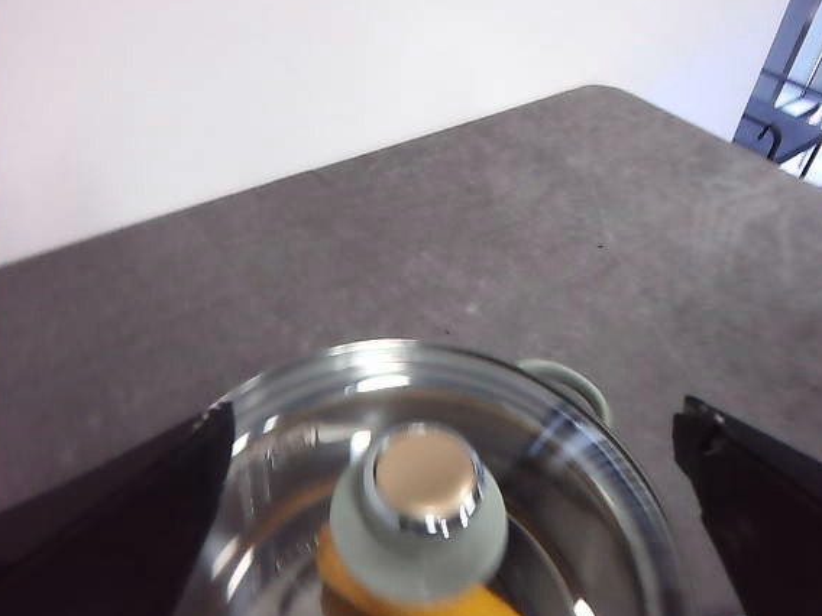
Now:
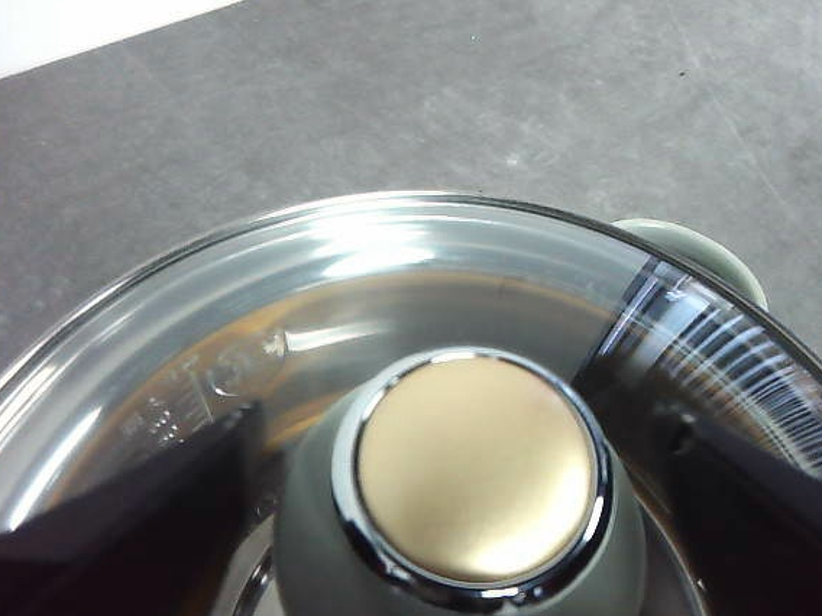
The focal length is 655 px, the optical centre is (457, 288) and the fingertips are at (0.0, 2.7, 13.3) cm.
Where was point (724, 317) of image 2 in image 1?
[582, 425]
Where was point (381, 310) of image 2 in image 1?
[377, 415]
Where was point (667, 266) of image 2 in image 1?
[551, 392]
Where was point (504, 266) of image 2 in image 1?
[454, 389]
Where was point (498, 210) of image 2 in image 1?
[451, 354]
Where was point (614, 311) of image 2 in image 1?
[519, 419]
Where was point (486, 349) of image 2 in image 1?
[433, 423]
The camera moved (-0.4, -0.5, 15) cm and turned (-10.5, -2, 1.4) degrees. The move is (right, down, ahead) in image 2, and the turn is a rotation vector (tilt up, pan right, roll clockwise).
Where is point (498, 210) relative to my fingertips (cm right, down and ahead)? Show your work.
In image 1: (451, 354)
Lens distortion: small
Without the rotation = (451, 354) rotated by (10.5, 2, -1.4) degrees = (474, 233)
Parallax in x = 474 - 498 = -24 px
Pixels from centre = 474 - 457 = 17 px
Depth = (focal length · move right - pixels from centre · move ahead) / parallax = (655 · (-0.4) - 17 · 15) / (-24) = (-262 - 255) / (-24) = -517 / (-24) = 21.5 cm
Right of the camera = (x - centre x) · depth / focal length = (498 - 457) · 21.5 / 655 = 1.3 cm
Down from the camera = (y - centre y) · depth / focal length = (210 - 288) · 21.5 / 655 = -2.6 cm
From the fingertips = (right, down, depth) - fingertips = (1.3, -2.6, 21.5) - (0.0, 2.7, 13.3) = (1.3, -5.3, 8.2) cm
If I closed now, would that point be between the fingertips? no
